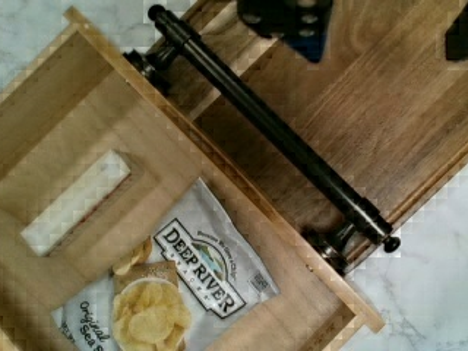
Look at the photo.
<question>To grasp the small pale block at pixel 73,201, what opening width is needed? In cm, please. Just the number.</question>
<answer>2.9</answer>
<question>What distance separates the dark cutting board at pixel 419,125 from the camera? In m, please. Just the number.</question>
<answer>0.451</answer>
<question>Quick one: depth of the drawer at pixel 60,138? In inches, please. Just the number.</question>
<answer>17.9</answer>
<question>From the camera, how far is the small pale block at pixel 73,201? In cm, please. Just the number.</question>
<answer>41.3</answer>
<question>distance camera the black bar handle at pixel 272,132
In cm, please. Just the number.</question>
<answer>38.9</answer>
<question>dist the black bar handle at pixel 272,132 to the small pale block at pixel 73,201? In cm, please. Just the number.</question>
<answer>19.4</answer>
